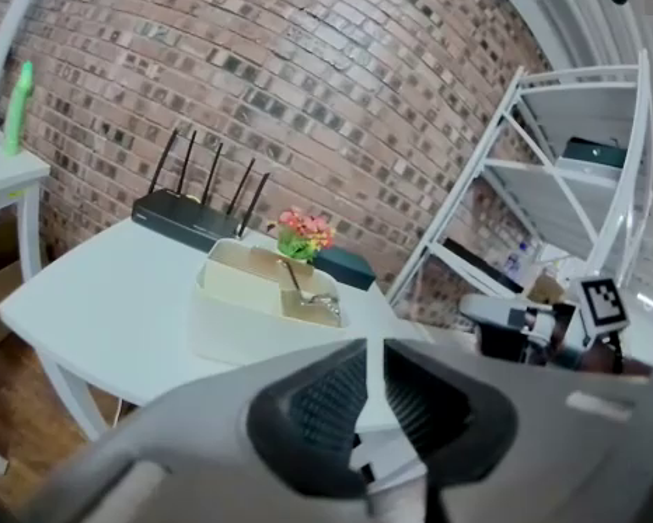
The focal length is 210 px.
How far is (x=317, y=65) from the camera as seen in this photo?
0.503 meters

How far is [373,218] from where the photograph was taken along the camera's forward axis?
77.2cm

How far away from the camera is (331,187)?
2.282ft

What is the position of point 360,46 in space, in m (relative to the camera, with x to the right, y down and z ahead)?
(0.083, -0.696, 0.479)

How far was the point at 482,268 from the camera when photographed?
632 millimetres

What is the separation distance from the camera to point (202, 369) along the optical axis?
0.262m

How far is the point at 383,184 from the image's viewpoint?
2.345 feet

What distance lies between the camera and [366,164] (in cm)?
67.5

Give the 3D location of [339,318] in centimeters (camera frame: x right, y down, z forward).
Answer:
(1.9, 8.7, 31.6)

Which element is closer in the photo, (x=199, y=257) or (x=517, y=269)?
(x=199, y=257)

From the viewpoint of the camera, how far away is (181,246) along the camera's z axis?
44.8 centimetres

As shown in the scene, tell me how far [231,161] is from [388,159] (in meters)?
0.532

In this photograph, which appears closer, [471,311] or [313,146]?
[471,311]

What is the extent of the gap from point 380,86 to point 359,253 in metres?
0.623

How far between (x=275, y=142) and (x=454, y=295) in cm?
113.5

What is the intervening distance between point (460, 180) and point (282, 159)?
682 millimetres
